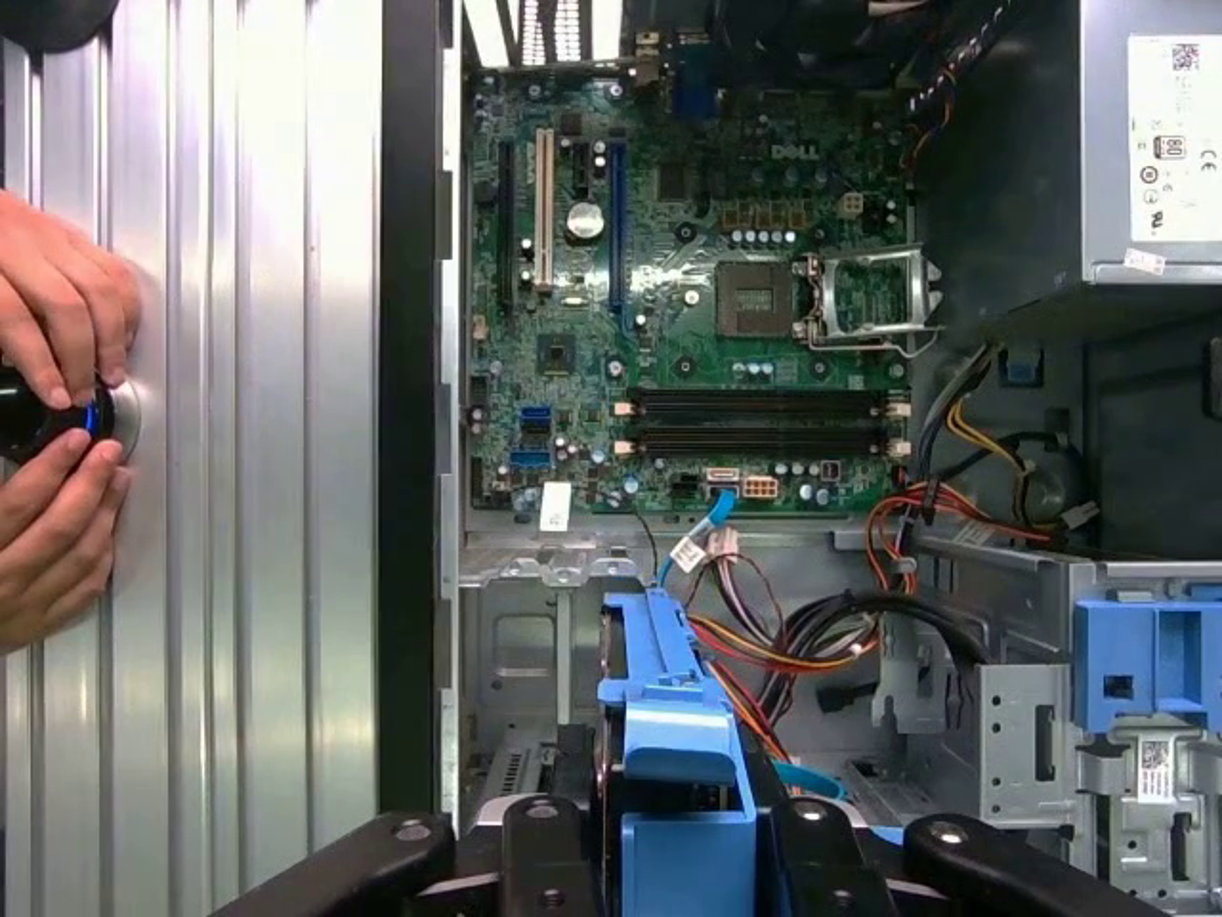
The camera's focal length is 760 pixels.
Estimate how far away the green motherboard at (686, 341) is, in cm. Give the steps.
Physical span ≈ 23.0 cm
Endpoints: (685, 510), (688, 92)
Span in the image = √((688 − 685)² + (510 − 92)²) = 418 px
Distance from the camera = focal length × physical span / span in the image = 760 × 23.0 / 418 = 41.8 cm
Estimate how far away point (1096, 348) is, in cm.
42.2
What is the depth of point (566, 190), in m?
0.42
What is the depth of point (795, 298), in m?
0.42
